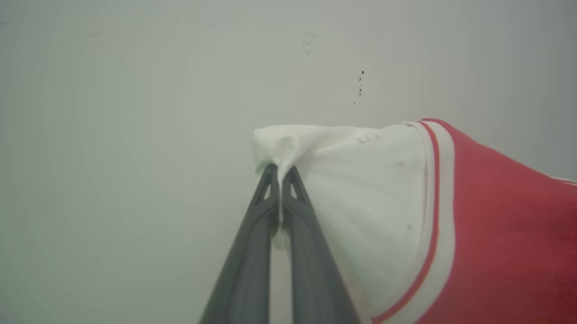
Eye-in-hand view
Let me know the depth of the spot at pixel (68, 13). Round it.

Approximately 31 centimetres

Distance from the spot at pixel (208, 57) to the spot at pixel (126, 71)? Round it.

Approximately 13 centimetres

How far is the spot at pixel (213, 17) from the spot at pixel (68, 13)? Round it.

Approximately 22 centimetres

how far away is the spot at pixel (213, 17) from the camera in this shot
Round it.

Approximately 35 centimetres

Say whether the spot at pixel (126, 71) is located less than 74 centimetres from the camera that shot this. (Y/N)

Y

does the spot at pixel (216, 53) exceed 16 centimetres in distance from the camera
(Y/N)

Y

So how far away from us is the spot at pixel (208, 57) in this picture? Round it.

Approximately 36 centimetres

